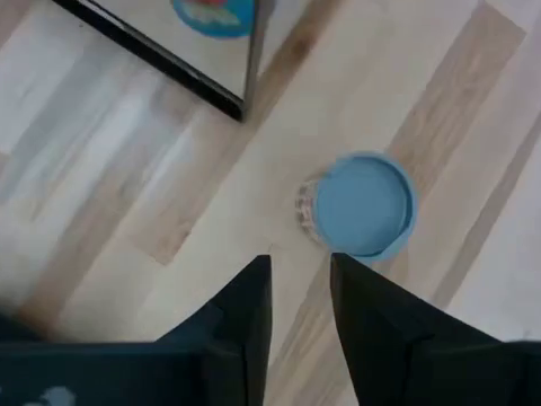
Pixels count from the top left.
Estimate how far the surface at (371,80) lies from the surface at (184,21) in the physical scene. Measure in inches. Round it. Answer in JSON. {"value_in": 6}
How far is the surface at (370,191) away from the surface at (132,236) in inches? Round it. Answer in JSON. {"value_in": 6}
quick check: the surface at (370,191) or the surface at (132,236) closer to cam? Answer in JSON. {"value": "surface at (370,191)"}
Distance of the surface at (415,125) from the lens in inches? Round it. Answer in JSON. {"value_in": 11}
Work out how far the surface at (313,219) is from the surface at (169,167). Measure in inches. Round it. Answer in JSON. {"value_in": 4}
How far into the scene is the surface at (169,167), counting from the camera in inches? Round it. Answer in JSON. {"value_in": 10}
